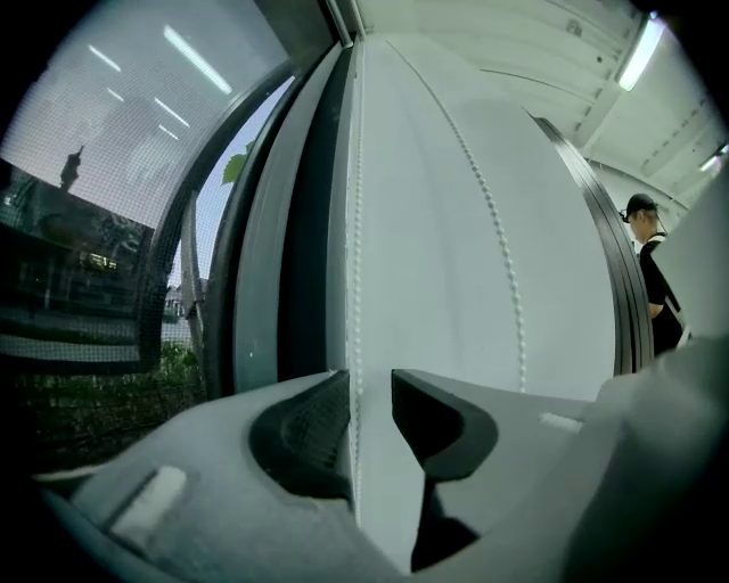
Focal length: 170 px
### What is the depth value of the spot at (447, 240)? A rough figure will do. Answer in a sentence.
It's 159 mm away.

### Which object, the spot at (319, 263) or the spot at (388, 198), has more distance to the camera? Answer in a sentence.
That would be the spot at (388, 198).

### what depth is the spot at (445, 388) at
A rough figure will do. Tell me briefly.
Roughly 74 mm.

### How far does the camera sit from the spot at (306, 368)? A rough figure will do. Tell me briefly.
Roughly 111 mm from the viewpoint.

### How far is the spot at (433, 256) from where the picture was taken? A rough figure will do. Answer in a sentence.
It's roughly 155 mm from the lens.

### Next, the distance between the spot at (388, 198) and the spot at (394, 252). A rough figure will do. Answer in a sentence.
I get 61 mm.

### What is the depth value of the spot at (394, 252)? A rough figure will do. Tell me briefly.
154 mm or so.

